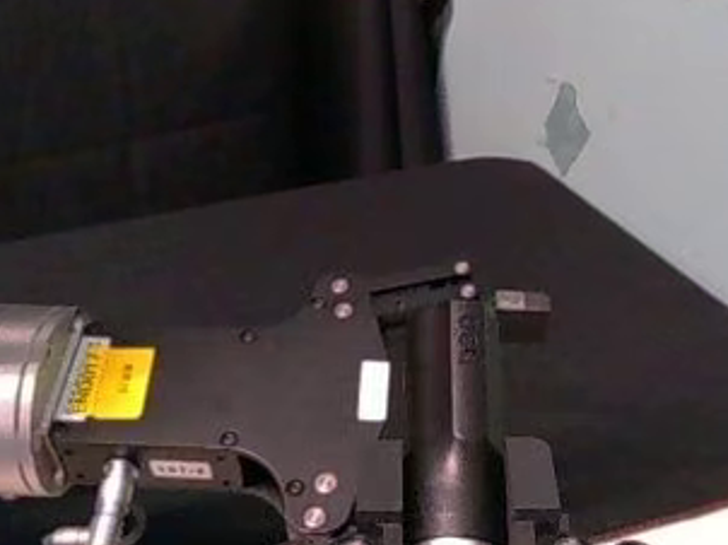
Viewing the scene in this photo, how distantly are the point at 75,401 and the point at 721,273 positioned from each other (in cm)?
40.4

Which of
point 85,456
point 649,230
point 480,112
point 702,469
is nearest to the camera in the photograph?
point 85,456

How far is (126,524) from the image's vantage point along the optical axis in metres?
0.298

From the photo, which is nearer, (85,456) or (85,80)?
(85,456)

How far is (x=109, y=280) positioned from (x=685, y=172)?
1.238 ft

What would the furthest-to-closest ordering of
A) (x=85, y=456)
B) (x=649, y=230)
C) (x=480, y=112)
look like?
(x=480, y=112), (x=649, y=230), (x=85, y=456)

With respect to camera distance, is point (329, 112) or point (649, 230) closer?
point (649, 230)

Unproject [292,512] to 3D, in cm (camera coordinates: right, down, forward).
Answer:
(-1.9, 6.6, 27.3)

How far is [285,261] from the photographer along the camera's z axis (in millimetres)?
645

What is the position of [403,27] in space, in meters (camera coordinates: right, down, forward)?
(0.038, -0.233, 0.886)

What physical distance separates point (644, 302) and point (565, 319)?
5.1 cm

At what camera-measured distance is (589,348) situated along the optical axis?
52.5cm

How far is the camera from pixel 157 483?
297 mm

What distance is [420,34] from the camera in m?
0.902

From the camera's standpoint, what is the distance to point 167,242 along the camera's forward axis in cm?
68.0

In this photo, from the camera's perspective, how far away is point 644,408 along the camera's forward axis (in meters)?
0.476

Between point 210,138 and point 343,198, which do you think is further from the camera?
point 210,138

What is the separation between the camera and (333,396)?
0.293 metres

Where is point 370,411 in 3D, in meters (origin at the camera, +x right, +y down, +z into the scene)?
(0.002, 0.041, 0.290)

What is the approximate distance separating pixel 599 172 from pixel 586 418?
0.261 metres

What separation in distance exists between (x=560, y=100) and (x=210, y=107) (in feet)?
1.275

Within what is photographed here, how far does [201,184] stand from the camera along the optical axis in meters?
0.982

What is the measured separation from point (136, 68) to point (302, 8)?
0.577 feet
